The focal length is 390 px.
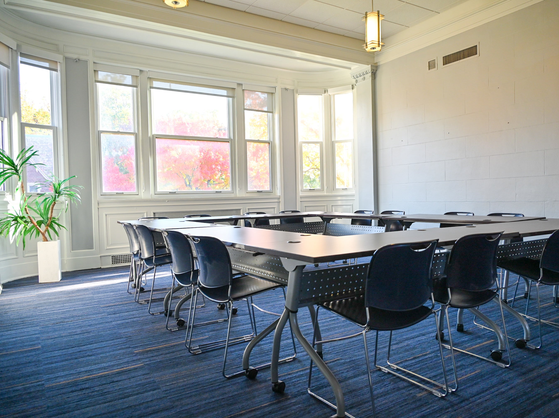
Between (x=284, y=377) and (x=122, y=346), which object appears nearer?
(x=284, y=377)

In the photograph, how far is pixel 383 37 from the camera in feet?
24.1

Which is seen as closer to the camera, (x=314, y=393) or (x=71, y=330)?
(x=314, y=393)

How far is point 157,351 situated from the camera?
284 cm

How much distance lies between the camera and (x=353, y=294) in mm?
2455

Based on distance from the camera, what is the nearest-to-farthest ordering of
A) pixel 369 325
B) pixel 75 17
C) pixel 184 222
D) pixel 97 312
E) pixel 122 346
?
pixel 369 325 → pixel 122 346 → pixel 97 312 → pixel 184 222 → pixel 75 17

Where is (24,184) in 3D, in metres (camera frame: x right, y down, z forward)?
(-3.74, -0.35, 5.73)

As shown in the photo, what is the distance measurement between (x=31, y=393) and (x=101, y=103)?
540 cm

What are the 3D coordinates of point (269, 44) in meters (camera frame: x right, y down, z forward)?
(-0.16, -2.81, 6.64)

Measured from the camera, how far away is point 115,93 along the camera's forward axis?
22.0 ft

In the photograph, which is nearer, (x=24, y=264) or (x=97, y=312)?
(x=97, y=312)

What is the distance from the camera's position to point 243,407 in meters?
2.04

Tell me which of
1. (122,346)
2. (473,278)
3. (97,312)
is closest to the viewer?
(473,278)

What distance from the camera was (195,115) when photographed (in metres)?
7.43

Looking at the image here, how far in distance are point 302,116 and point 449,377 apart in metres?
6.86

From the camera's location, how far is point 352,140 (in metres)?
8.41

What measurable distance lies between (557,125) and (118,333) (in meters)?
5.63

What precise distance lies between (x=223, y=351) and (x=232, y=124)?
5670 millimetres

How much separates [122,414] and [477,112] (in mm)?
6077

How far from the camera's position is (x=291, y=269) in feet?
6.89

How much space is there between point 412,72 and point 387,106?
0.78 metres

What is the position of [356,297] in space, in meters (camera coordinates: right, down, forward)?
(0.47, 0.54, 2.40)

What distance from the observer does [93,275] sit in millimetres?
5793
